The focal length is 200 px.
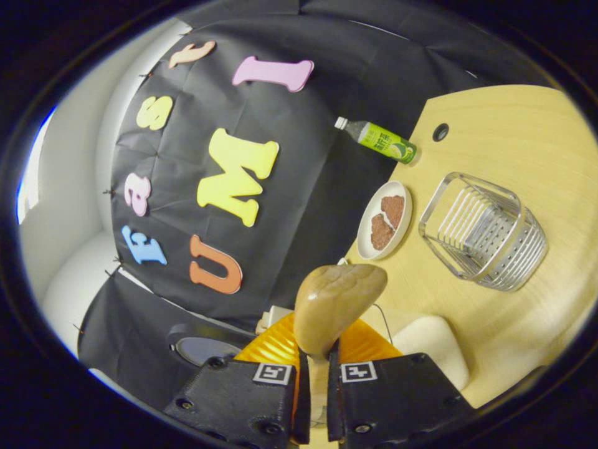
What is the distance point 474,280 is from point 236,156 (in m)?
0.76

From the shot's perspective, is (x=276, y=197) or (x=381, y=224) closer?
(x=381, y=224)

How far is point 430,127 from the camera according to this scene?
388 mm

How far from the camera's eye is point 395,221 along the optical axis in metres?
0.41

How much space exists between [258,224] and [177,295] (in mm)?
769

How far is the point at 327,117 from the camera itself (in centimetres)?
55.5

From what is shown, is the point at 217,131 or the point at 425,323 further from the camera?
the point at 217,131

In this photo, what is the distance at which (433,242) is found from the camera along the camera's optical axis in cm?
29.1

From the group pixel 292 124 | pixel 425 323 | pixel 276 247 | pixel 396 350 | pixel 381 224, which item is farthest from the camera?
pixel 276 247

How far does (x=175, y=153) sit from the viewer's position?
700 millimetres

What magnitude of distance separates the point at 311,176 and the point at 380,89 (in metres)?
0.44

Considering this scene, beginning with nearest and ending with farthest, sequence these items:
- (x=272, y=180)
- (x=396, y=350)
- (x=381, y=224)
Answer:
(x=396, y=350) < (x=381, y=224) < (x=272, y=180)

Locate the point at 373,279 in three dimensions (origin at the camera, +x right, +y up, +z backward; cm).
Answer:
(3.2, -2.7, -8.0)

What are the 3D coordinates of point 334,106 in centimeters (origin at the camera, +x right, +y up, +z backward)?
(10.7, 43.4, -53.6)

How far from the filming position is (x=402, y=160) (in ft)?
1.38

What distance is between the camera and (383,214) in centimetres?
49.2

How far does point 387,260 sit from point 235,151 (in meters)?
0.64

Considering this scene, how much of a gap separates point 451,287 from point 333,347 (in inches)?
8.70

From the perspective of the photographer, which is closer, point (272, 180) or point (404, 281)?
point (404, 281)

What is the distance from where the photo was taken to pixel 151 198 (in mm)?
807

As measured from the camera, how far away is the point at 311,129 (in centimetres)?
58.0

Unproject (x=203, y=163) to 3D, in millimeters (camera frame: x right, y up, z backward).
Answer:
(-390, 282, -709)

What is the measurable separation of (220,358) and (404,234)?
0.40 meters
